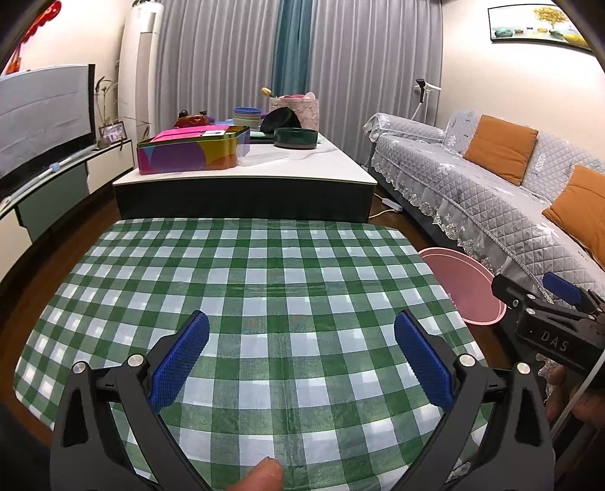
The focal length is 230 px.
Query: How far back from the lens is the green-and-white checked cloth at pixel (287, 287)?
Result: 32.8 centimeters
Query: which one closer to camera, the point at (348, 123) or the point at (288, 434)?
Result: The point at (288, 434)
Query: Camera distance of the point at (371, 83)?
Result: 181.7 centimeters
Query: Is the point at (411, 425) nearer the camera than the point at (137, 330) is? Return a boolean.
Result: True
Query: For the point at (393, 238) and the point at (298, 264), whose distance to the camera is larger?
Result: The point at (393, 238)
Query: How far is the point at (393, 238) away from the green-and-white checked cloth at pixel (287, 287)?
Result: 26.4 centimeters
